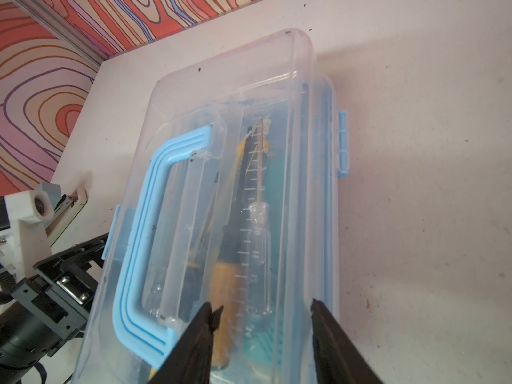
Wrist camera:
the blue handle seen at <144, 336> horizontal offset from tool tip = Left: 7 centimetres
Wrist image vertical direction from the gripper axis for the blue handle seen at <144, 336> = Down
